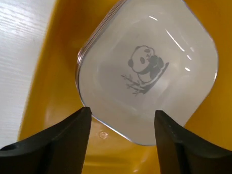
**22 centimeters forward along the gripper axis — would that still leave it short of the cream plate at (147,65)? (yes/no)**
No.

**Please say whether the cream plate at (147,65) lies to the right of the robot's hand. (yes/no)**
Yes.

